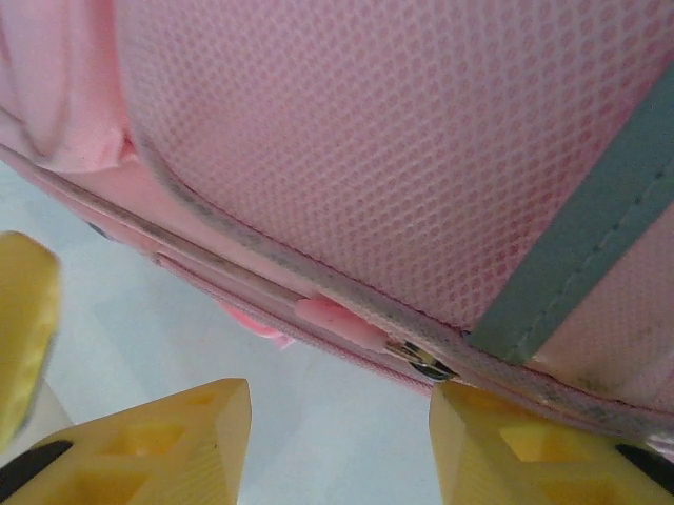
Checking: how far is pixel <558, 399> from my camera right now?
about 2.7in
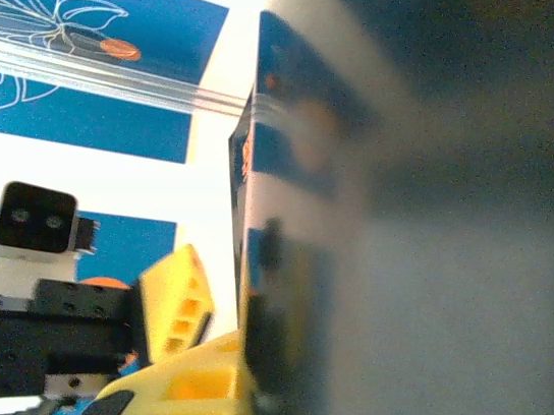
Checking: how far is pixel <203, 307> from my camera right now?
about 8.5in
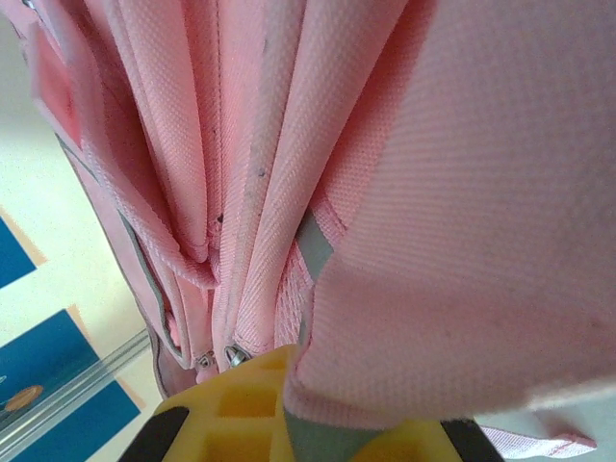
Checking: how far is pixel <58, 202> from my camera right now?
about 19.6in
